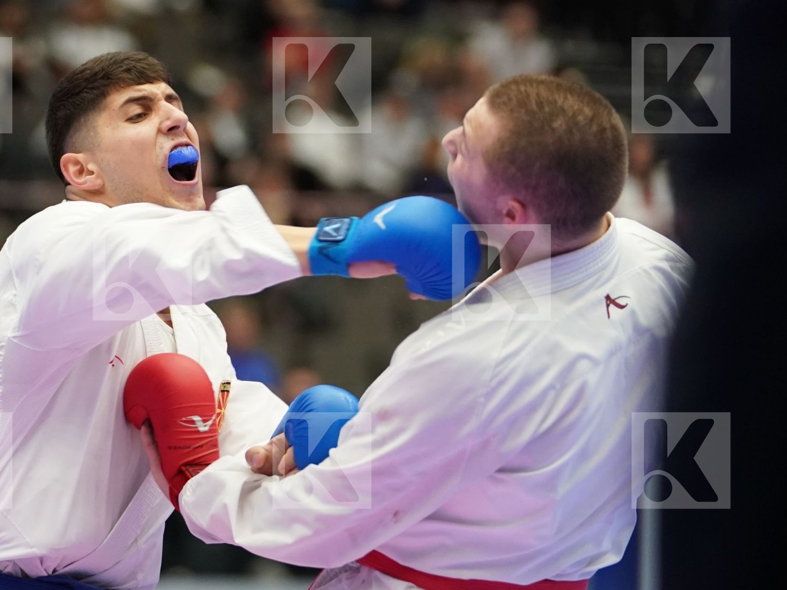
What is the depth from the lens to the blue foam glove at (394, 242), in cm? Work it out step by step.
Edge pixels: (316, 225), (481, 260)
Actual size across the line of sight ~ 21.2 cm
Size in the image = sqrt((481 - 316)**2 + (260 - 225)**2) = 169 px
Focal length ~ 3620 px
Distance = focal length * actual size / size in the image = 3620 * 21.2 / 169 = 454.1 cm
